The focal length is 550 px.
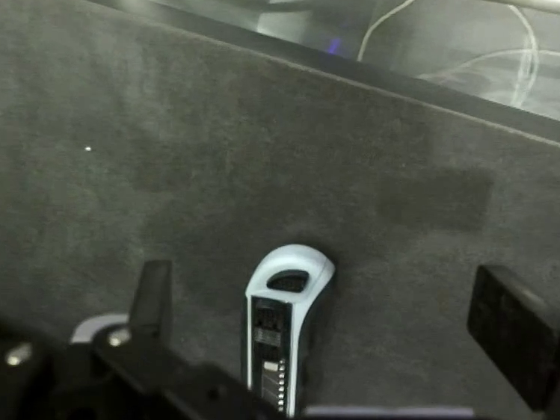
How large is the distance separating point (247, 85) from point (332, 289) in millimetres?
111

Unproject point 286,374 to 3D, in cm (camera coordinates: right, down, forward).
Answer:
(0.3, 8.6, 28.7)

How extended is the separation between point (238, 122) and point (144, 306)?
14.6cm

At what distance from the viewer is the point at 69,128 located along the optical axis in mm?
279

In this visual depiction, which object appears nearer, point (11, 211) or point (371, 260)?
point (371, 260)

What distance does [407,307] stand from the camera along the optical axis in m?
0.277

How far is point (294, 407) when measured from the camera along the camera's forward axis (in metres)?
0.301

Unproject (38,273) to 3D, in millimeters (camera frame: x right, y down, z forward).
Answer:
(-151, 40, 329)

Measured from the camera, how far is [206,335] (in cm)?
31.8

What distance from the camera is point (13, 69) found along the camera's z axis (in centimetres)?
27.2

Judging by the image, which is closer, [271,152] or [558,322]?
[558,322]

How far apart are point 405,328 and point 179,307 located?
0.410ft

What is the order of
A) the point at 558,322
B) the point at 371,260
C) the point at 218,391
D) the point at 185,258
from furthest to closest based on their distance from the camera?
1. the point at 185,258
2. the point at 371,260
3. the point at 558,322
4. the point at 218,391

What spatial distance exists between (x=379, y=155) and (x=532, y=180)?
0.062m

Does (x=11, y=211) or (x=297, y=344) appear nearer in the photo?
(x=297, y=344)

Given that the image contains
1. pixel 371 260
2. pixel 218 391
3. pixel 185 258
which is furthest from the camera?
pixel 185 258

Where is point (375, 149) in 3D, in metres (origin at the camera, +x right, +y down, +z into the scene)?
(0.041, -0.026, 0.246)

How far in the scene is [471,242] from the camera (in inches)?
10.04

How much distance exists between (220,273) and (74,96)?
119 millimetres

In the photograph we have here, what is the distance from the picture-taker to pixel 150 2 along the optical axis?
257 mm

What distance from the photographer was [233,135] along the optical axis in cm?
25.8

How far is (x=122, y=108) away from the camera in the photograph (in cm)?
26.6

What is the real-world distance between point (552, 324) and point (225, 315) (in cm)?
20.1
